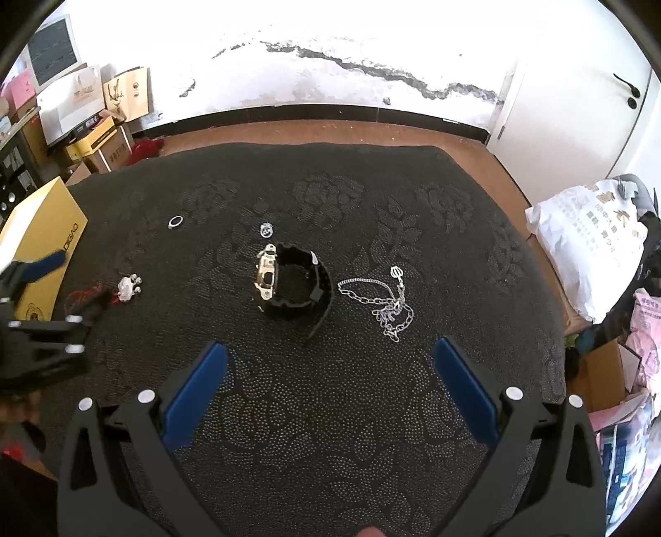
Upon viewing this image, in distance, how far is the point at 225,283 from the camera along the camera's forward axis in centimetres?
23.2

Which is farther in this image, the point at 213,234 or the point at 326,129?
the point at 326,129

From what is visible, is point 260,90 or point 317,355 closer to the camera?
point 317,355

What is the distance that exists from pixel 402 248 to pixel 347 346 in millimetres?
122

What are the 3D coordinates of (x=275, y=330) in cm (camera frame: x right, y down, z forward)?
(-4.8, 5.1, 21.0)

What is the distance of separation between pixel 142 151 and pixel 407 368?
5.463 ft

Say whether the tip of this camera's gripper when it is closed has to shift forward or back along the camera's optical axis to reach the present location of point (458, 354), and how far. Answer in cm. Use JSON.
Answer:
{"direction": "back", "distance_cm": 4.1}

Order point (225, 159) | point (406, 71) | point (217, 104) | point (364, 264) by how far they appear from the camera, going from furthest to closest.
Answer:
point (217, 104) > point (406, 71) > point (225, 159) > point (364, 264)

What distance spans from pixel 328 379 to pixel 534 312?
9.70 inches

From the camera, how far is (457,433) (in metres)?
0.162

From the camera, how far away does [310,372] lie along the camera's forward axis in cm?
19.2

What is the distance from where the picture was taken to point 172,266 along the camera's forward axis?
9.38 inches

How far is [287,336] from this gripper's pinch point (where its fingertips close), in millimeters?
89

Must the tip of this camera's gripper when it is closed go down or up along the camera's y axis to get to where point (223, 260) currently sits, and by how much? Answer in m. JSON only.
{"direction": "up", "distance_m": 0.048}

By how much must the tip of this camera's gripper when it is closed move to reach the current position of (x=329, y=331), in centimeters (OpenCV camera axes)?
(-0.3, 1.5, 8.3)

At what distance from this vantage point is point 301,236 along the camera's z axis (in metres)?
0.266

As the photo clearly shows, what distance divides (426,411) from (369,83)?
1536 mm

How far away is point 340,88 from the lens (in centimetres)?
117.3

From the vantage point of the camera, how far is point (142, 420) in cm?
4.9

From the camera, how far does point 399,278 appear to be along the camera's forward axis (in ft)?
0.790

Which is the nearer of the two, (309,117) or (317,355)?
(317,355)

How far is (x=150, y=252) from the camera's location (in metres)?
0.246

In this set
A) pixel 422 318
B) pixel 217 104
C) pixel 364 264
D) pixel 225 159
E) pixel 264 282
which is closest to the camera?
pixel 264 282

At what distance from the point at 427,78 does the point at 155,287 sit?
5.288ft

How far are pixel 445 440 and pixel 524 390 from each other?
0.336 ft

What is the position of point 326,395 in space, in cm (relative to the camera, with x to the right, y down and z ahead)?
(-0.4, 9.8, 18.2)

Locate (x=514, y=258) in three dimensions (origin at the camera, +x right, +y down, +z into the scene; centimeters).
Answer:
(23.9, -1.6, 26.8)
